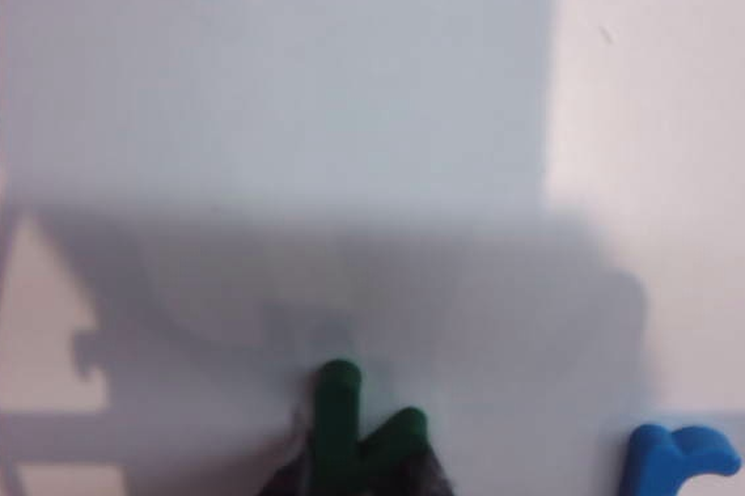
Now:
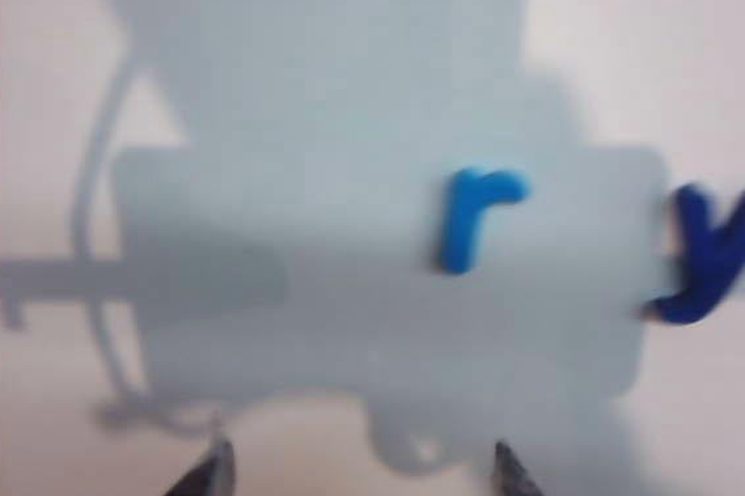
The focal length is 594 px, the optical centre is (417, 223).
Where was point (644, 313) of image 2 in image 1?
out of view
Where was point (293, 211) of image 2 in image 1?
hidden
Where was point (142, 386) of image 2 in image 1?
out of view
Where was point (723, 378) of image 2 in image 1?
out of view
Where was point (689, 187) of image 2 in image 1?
out of view
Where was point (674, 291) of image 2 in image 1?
out of view
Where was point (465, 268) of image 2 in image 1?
out of view
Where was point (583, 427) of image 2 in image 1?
out of view
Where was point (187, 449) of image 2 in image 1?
out of view
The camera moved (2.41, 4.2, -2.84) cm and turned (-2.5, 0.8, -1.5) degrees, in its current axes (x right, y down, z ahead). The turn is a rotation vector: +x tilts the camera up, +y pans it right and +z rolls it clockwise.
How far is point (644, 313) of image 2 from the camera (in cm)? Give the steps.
Same point in image 1: out of view, so can't triangulate
Depth by eye ≈ 14.5 cm
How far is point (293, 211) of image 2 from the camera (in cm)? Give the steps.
Same point in image 1: hidden, so can't triangulate
Depth by eye ≈ 13.3 cm
